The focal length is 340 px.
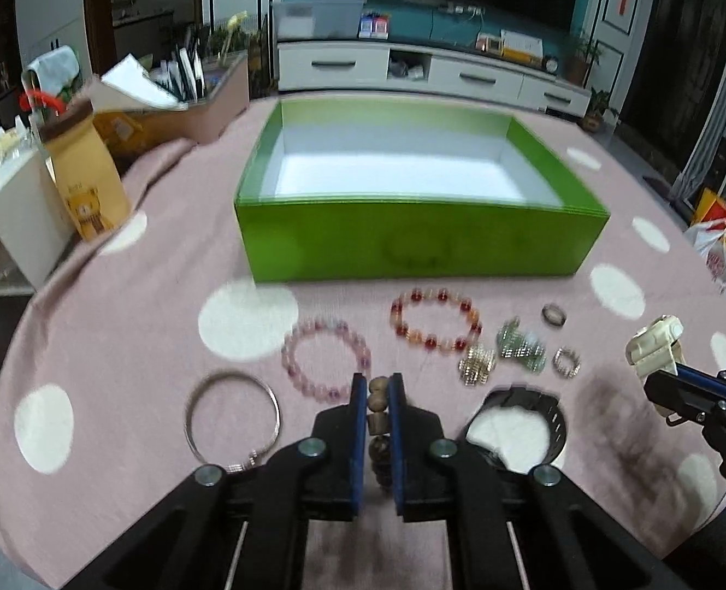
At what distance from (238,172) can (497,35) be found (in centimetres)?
224.0

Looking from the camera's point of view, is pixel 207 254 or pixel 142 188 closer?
pixel 207 254

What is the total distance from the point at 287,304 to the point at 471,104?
1.834 ft

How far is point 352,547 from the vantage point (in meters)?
0.134

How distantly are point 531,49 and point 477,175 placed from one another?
222.2cm

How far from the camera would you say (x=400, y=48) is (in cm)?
145.6

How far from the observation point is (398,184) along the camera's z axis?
0.332 meters

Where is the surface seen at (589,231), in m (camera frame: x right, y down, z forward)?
(0.179, -0.051, 0.219)

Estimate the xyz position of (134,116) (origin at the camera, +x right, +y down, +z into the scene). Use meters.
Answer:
(-0.293, -0.227, 0.308)

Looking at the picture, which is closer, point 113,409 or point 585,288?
point 113,409

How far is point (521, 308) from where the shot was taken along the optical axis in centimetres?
23.8

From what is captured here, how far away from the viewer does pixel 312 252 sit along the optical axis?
219mm

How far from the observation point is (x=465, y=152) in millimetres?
376

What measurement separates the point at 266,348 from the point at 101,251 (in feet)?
0.708

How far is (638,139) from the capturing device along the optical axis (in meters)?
1.847

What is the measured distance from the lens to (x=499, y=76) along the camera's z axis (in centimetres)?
157.7

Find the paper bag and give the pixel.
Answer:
(86, 180)

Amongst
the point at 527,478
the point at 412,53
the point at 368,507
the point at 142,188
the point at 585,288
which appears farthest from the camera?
the point at 412,53
